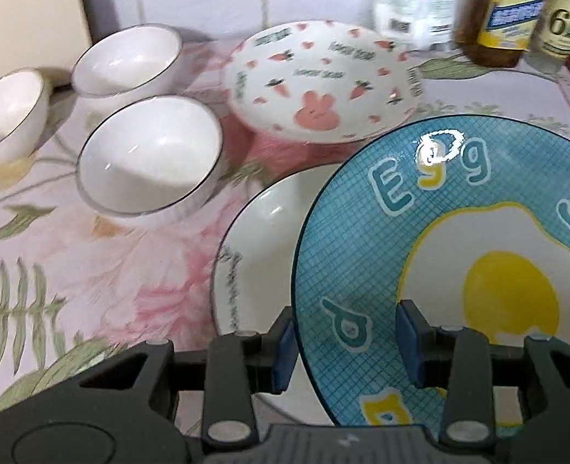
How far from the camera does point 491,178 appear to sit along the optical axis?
0.190m

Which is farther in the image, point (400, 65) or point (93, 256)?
point (400, 65)

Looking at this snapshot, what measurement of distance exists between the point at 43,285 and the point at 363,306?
11.12 inches

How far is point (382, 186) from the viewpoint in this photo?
0.601 ft

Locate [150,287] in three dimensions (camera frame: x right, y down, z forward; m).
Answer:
(-0.105, 0.043, 0.303)

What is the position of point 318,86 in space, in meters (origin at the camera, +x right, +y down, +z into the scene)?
(0.032, -0.150, 0.402)

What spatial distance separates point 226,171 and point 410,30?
0.259 m

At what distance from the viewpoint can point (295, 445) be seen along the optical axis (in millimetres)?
60

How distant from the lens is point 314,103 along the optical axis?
38.9 centimetres

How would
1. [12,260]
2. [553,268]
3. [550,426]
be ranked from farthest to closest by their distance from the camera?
[12,260] → [553,268] → [550,426]

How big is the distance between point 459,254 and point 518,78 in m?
0.383

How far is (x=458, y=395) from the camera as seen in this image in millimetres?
68

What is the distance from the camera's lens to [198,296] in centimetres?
29.8

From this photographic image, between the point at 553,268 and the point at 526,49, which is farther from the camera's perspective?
the point at 526,49

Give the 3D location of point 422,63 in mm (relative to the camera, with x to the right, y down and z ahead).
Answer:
(158, -200, 431)

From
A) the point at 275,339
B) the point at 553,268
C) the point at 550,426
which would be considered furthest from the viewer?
the point at 553,268

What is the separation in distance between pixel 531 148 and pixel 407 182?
0.252ft

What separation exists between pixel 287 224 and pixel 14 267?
0.256m

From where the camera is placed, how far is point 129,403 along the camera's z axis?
0.229 ft

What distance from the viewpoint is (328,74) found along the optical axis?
1.354 feet

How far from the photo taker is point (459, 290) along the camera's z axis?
0.167 meters

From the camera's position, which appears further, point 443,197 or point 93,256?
point 93,256

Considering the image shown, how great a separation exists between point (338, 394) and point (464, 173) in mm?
128
